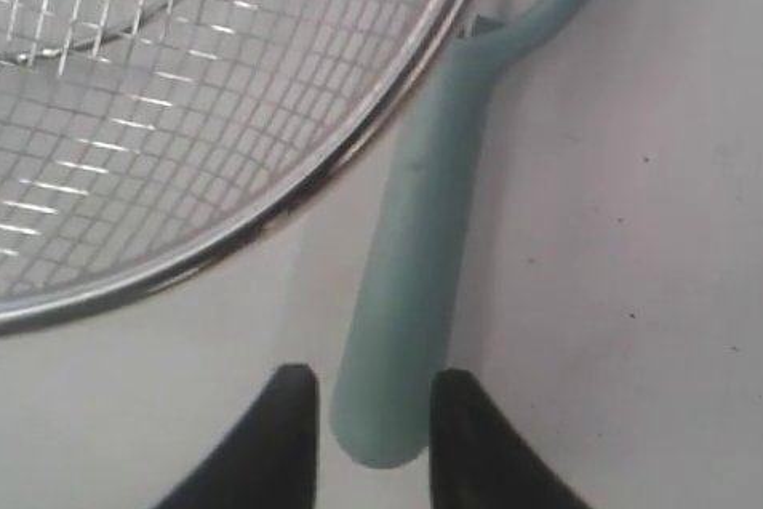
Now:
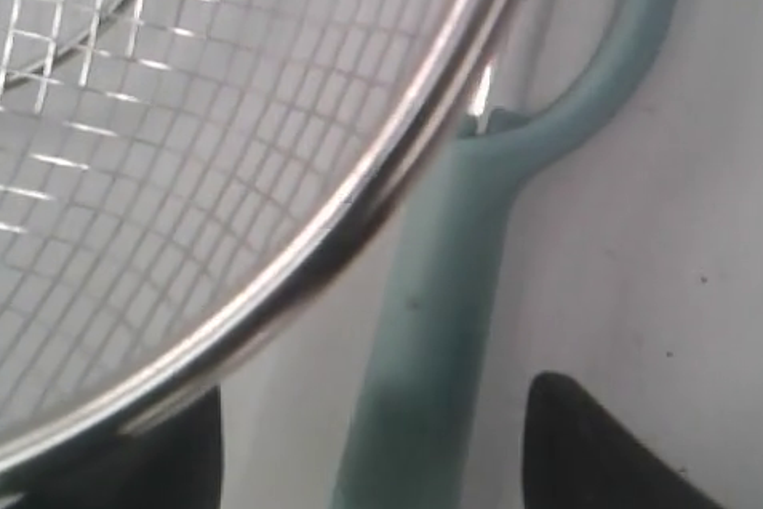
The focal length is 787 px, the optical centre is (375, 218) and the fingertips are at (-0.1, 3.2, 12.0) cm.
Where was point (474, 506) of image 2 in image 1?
[464, 340]
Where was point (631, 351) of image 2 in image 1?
[587, 217]
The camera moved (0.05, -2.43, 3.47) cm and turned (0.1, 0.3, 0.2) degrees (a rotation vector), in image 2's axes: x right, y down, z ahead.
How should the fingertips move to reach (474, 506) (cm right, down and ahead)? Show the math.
Match in image 1: (464, 340)
Lens distortion: small
With the camera's turn undone = (464, 340) rotated by (-0.1, -0.3, -0.2) degrees = (460, 341)
Shift in y = 341 - 506 = -165 px
Pixels from centre = 341 - 218 = 123 px
Depth = (focal length × move down - pixels from centre × move ahead) / shift = (787 × (-2.43) - 123 × 3.47) / (-165) = (-1912.41 - 426.81) / (-165) = -2339.22 / (-165) = 14.2 cm
Right of the camera = (x - centre x) × depth / focal length = (474 - 375) × 14.2 / 787 = 1.8 cm
Down from the camera = (y - centre y) × depth / focal length = (506 - 218) × 14.2 / 787 = 5.2 cm
From the fingertips = (right, down, depth) - fingertips = (1.8, 5.2, 14.2) - (-0.1, 3.2, 12.0) = (1.9, 2.0, 2.2) cm
Between the fingers? no
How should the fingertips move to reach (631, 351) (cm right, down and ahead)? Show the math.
Match in image 1: (587, 217)
Lens distortion: small
With the camera's turn undone = (587, 217) rotated by (-0.1, -0.3, -0.2) degrees = (583, 218)
Shift in y = 218 - 351 = -133 px
Pixels from centre = 218 - 218 = 0 px
Depth = (focal length × move down - pixels from centre × move ahead) / shift = (787 × (-2.43) - 0 × 3.47) / (-133) = (-1912.41 - 0) / (-133) = -1912.41 / (-133) = 14.4 cm
Right of the camera = (x - centre x) × depth / focal length = (631 - 375) × 14.4 / 787 = 4.7 cm
Down from the camera = (y - centre y) × depth / focal length = (351 - 218) × 14.4 / 787 = 2.4 cm
From the fingertips = (right, down, depth) - fingertips = (4.7, 2.4, 14.4) - (-0.1, 3.2, 12.0) = (4.8, -0.8, 2.4) cm
Between the fingers? no
